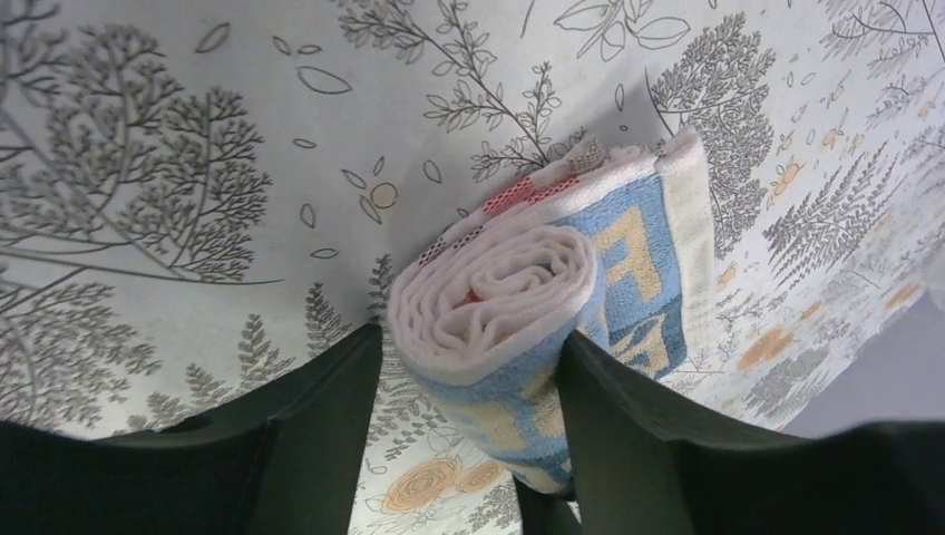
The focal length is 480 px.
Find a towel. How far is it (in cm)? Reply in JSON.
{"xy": [578, 255], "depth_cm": 12.7}
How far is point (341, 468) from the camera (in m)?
0.11
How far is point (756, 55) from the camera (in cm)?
16.2
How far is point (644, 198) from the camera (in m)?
0.14
